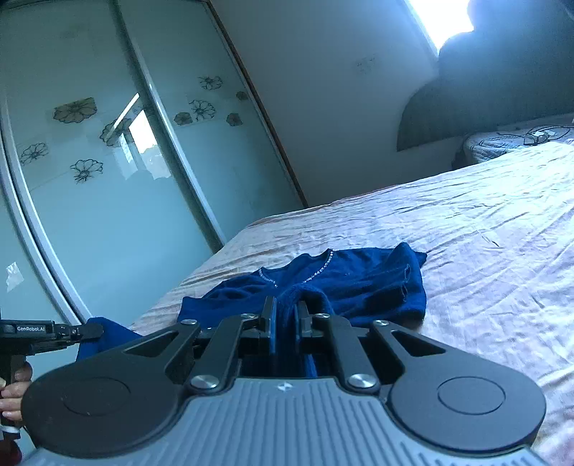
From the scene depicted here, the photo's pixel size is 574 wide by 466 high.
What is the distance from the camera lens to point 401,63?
115.2 cm

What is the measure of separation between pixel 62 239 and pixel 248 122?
1256 mm

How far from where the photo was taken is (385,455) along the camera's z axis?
0.033 meters

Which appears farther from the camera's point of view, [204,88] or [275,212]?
[275,212]

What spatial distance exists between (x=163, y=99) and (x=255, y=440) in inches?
54.18

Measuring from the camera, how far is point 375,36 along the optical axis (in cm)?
113.8

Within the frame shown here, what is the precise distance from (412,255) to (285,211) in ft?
4.594

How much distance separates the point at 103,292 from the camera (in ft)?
2.623

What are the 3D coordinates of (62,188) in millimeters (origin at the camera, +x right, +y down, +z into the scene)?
(-804, -183, 706)

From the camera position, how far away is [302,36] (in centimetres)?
131.5

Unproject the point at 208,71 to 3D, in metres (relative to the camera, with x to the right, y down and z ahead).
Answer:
(-0.456, -1.001, 1.323)

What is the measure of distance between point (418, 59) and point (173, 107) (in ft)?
4.355

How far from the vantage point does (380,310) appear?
0.938 feet

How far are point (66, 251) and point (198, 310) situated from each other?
0.653 metres

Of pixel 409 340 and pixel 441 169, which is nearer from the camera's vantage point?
pixel 409 340

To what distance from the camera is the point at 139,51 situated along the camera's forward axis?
3.067 feet

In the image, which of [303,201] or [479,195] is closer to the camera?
[479,195]

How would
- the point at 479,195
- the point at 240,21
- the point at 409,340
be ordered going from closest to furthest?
the point at 409,340 → the point at 479,195 → the point at 240,21

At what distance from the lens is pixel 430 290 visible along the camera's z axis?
290mm

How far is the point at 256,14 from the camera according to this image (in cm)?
133.5

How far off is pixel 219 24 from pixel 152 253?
1653 mm

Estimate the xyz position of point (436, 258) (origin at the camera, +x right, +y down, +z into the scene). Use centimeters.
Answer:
(21.9, 2.8, 34.1)

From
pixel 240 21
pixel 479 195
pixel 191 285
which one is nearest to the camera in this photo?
pixel 479 195
